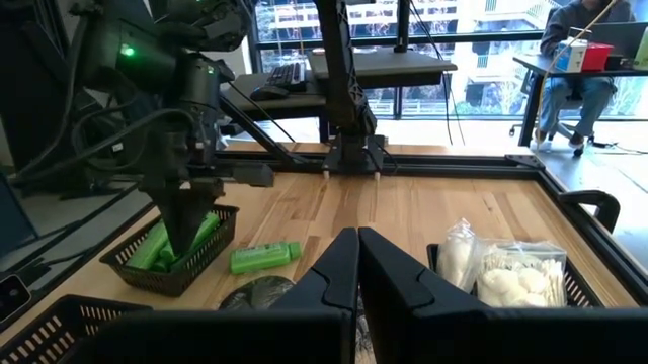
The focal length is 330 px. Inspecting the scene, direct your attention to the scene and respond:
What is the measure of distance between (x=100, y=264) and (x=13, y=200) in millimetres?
2128

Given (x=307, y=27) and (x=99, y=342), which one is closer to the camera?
(x=99, y=342)

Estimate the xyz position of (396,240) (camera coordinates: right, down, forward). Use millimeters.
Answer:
(100, 88, 500)

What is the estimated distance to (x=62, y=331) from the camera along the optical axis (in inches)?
13.52

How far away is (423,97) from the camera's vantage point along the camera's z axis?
340.9 cm

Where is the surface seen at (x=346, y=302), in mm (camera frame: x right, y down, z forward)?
(3, 22, 59)

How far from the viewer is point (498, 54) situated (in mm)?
3112

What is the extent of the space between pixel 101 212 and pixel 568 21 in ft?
11.449

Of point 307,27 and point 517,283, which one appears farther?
point 307,27

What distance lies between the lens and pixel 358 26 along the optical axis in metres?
3.244

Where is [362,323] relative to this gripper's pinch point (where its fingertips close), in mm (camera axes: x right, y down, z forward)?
(25, 138, 255)

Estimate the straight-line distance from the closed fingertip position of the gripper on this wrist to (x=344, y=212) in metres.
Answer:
0.466

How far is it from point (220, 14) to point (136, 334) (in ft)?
1.205

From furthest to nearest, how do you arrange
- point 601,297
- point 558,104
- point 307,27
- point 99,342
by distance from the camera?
point 307,27
point 558,104
point 601,297
point 99,342

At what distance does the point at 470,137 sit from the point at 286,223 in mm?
2882

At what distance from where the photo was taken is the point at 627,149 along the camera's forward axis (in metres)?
2.772

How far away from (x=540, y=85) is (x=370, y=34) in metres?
1.695

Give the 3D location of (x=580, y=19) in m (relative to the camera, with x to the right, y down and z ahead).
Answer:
(1.646, -1.071, 2.142)

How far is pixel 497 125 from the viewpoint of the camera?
3267mm

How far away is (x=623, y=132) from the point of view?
299.2 centimetres

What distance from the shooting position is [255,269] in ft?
1.457

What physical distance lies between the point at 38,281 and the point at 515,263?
591 mm

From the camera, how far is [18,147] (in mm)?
2152

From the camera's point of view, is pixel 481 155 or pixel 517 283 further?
pixel 481 155

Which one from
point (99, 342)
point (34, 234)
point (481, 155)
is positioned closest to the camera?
point (99, 342)

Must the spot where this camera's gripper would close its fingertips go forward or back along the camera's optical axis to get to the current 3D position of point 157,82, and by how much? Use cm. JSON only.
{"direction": "forward", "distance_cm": 19.8}

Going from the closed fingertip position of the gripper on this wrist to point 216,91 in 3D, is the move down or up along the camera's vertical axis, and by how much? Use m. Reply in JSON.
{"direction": "up", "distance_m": 0.117}
